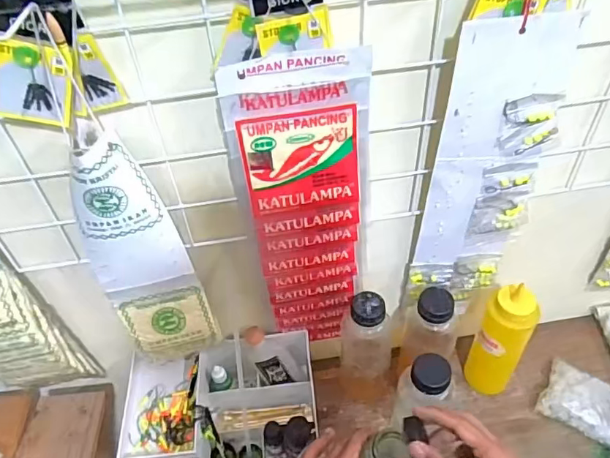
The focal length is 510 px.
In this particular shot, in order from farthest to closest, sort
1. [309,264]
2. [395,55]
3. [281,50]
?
[309,264] → [395,55] → [281,50]

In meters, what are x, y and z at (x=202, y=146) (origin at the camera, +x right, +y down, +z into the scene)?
(-0.090, -0.072, 0.444)

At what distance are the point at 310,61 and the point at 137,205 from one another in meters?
0.192

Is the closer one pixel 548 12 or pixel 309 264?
pixel 548 12

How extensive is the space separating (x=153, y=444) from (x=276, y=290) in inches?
9.15

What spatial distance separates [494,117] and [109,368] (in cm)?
57.8

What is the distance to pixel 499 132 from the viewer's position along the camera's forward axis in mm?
442

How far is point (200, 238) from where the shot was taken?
20.56 inches

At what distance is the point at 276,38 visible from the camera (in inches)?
14.43

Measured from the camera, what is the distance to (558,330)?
2.560 feet

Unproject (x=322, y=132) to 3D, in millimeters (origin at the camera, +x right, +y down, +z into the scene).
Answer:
(15, -80, 419)

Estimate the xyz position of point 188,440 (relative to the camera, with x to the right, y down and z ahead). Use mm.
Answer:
(-134, 243, 582)

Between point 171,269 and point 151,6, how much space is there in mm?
254

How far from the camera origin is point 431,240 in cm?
55.2

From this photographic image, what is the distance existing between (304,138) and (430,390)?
0.292m

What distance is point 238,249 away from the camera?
0.559m

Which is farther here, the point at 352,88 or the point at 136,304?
the point at 136,304

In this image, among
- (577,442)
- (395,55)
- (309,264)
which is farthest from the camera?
(577,442)

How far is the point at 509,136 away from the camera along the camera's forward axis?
0.446m

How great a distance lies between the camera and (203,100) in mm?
416

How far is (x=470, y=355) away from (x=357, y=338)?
198 mm

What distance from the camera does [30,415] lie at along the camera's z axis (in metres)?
0.621
